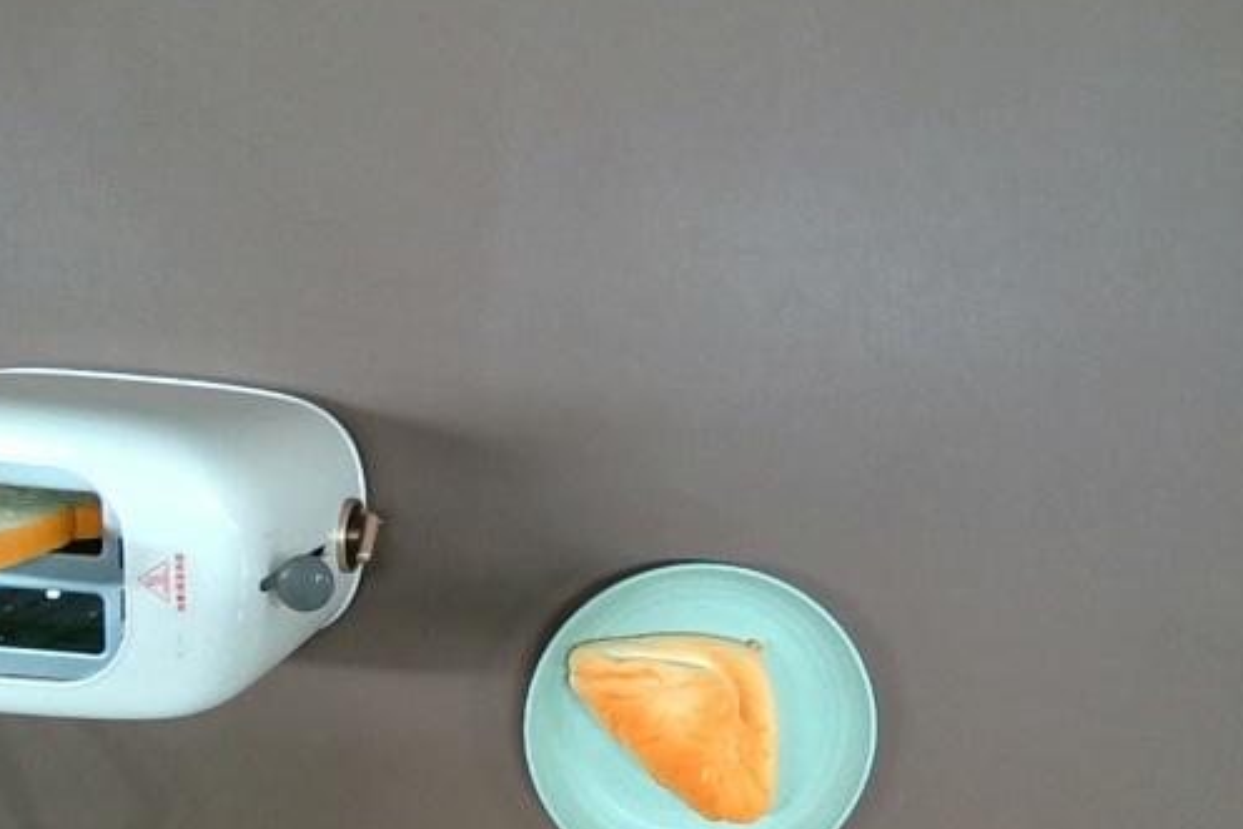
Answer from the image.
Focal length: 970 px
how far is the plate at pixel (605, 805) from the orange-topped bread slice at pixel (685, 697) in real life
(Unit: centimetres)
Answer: About 10.1 cm
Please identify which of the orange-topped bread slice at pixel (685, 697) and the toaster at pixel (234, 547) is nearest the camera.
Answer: The toaster
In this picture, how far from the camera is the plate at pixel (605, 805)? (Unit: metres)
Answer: About 0.574 m
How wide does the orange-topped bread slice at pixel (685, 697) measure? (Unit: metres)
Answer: About 0.093 m
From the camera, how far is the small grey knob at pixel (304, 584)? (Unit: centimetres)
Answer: About 40.1 cm
